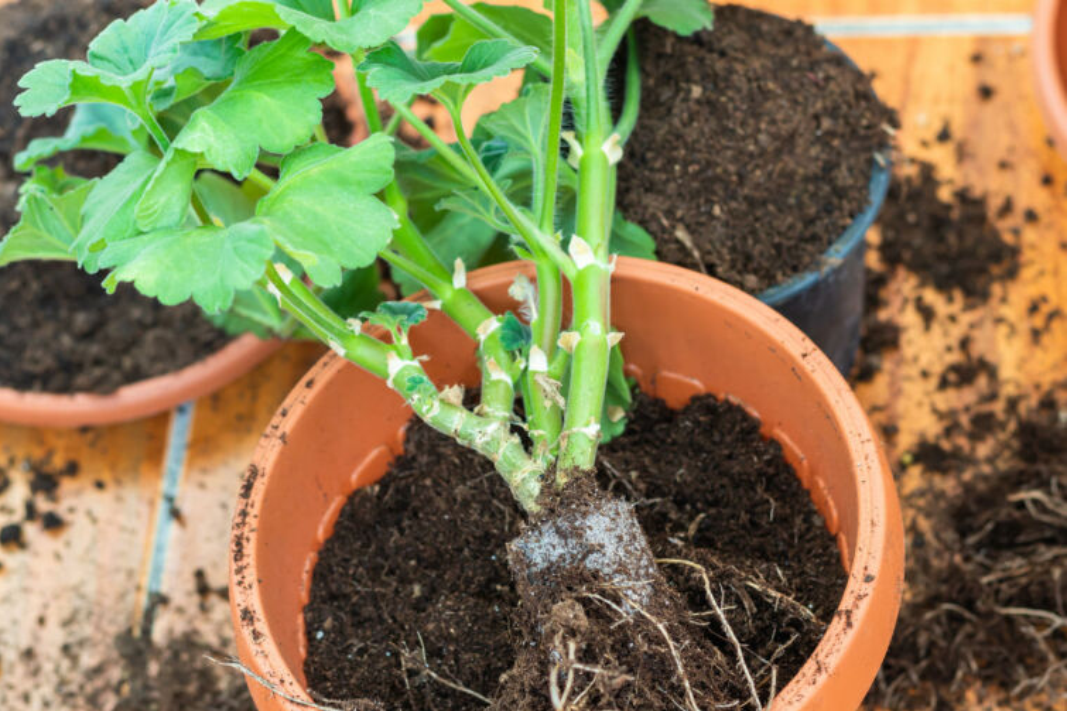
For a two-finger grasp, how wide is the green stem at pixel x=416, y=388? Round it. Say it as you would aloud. One centimetre
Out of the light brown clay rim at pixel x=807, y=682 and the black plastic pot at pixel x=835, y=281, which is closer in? The light brown clay rim
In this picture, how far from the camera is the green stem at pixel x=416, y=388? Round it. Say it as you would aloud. Fifty-one centimetres
